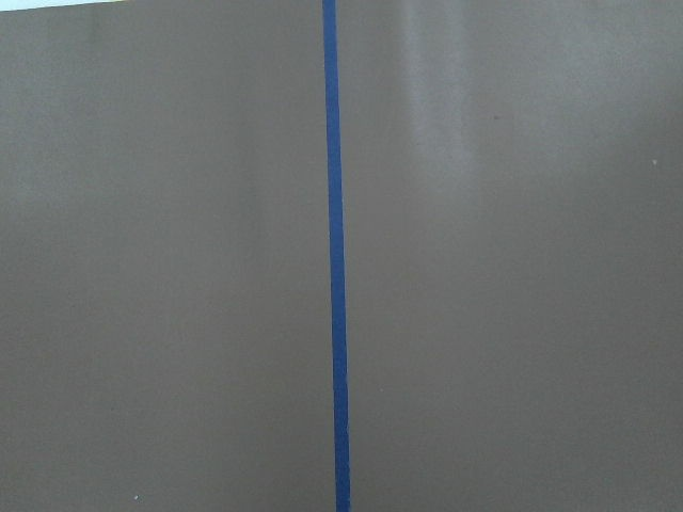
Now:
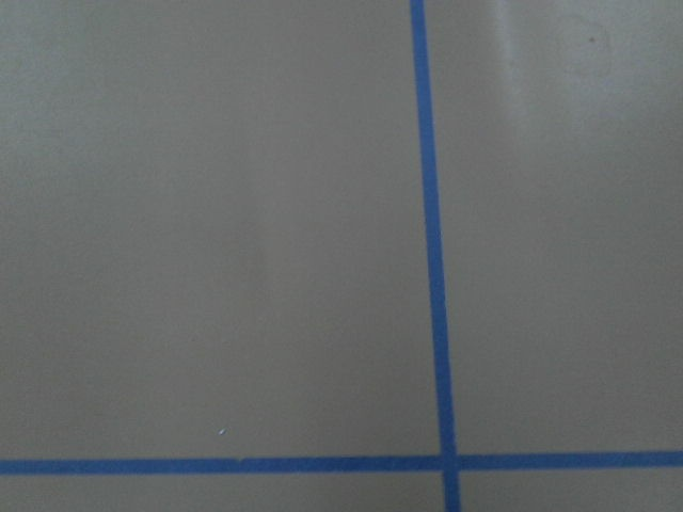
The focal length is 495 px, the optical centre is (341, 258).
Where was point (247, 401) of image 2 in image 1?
[158, 469]
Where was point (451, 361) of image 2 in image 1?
[350, 433]
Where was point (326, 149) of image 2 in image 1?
[237, 225]
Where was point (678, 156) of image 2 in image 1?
[574, 235]
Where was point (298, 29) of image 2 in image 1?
[214, 105]
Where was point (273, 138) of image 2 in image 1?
[188, 213]
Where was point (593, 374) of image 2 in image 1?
[484, 449]
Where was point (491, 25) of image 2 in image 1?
[399, 102]
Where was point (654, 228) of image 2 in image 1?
[548, 307]
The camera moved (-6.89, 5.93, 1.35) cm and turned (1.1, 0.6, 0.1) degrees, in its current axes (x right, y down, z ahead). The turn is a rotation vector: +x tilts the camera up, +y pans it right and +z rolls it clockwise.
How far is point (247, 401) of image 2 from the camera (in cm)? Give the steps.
Same point in image 1: (158, 469)
Lens distortion: small
Without the rotation = (158, 469) rotated by (-1.1, -0.6, -0.1) degrees = (151, 482)
Parallax in x = 151 - 247 = -96 px
Pixels from centre = 151 - 341 = -190 px
Depth = (focal length * move right - pixels from centre * move ahead) / parallax = (495 * (-6.89) - (-190) * 1.35) / (-96) = (-3410.55 - (-256.5)) / (-96) = -3154.05 / (-96) = 32.9 cm
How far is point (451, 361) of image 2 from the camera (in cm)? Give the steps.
Same point in image 1: (350, 433)
Lens distortion: small
Without the rotation = (350, 433) rotated by (-1.1, -0.6, -0.1) degrees = (345, 444)
Parallax in x = 345 - 451 = -106 px
Pixels from centre = 345 - 341 = 4 px
Depth = (focal length * move right - pixels from centre * move ahead) / parallax = (495 * (-6.89) - 4 * 1.35) / (-106) = (-3410.55 - 5.4) / (-106) = -3415.95 / (-106) = 32.2 cm
